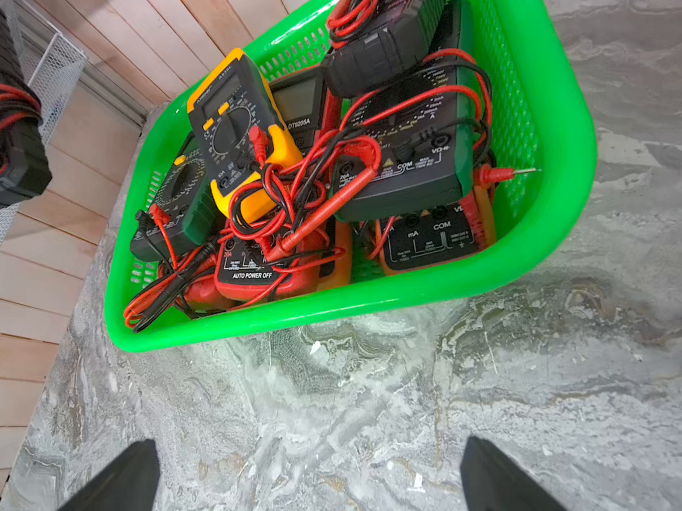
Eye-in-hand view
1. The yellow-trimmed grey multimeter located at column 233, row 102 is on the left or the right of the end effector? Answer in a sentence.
The yellow-trimmed grey multimeter located at column 233, row 102 lies to the gripper's left.
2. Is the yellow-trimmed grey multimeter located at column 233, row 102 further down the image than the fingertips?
No.
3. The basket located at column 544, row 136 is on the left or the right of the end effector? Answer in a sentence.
The basket located at column 544, row 136 lies to the gripper's right.
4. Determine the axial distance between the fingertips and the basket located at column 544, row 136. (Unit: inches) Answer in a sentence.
Along where the gripper points, the separation between its tips and the basket located at column 544, row 136 is 4.3 in.
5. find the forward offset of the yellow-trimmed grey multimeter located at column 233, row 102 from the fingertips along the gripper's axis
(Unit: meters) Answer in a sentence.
Looking down the gripper's axis, the fingertips are behind the yellow-trimmed grey multimeter located at column 233, row 102 by 0.220 m.
